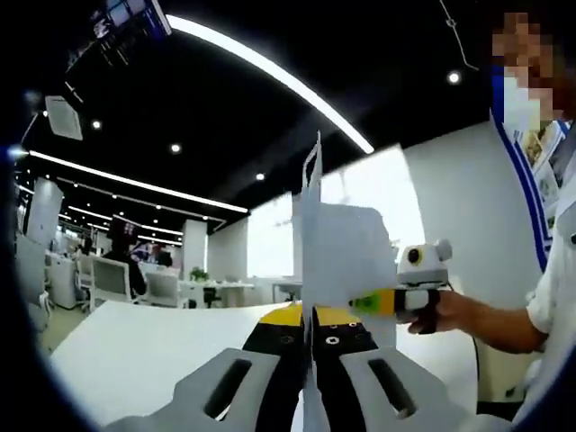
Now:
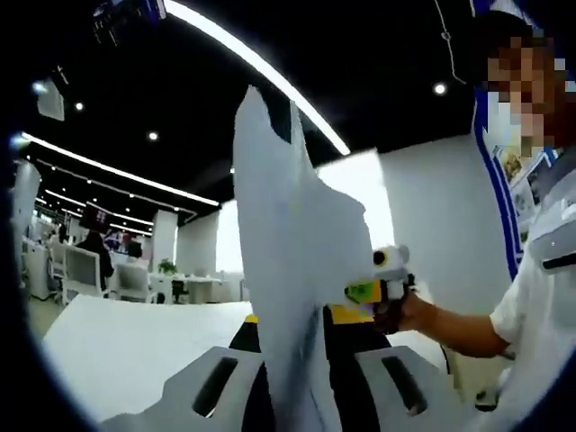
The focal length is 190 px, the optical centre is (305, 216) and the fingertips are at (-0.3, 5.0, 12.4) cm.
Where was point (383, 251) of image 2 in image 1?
[418, 249]
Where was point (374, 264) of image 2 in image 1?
[409, 262]
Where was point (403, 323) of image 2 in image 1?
[440, 323]
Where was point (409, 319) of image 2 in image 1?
[449, 319]
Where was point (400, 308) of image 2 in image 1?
[434, 308]
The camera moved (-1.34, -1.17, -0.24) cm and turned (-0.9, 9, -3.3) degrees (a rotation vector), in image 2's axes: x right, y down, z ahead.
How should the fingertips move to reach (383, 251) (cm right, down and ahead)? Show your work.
Same point in image 1: (418, 249)
Lens distortion: too large to triangulate
Estimated depth ≈ 29.4 cm
Right of the camera ≈ 13.0 cm
Down from the camera ≈ 5.8 cm
Offset = (right, down, depth) - fingertips = (13.0, 5.8, 29.4) - (-0.3, 5.0, 12.4) = (13.3, 0.8, 17.0) cm
Between the fingers? no
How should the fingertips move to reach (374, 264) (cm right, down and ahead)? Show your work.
Same point in image 1: (409, 262)
Lens distortion: too large to triangulate
Estimated depth ≈ 29.2 cm
Right of the camera ≈ 11.4 cm
Down from the camera ≈ 7.9 cm
Offset = (right, down, depth) - fingertips = (11.4, 7.9, 29.2) - (-0.3, 5.0, 12.4) = (11.7, 2.9, 16.8) cm
Between the fingers? no
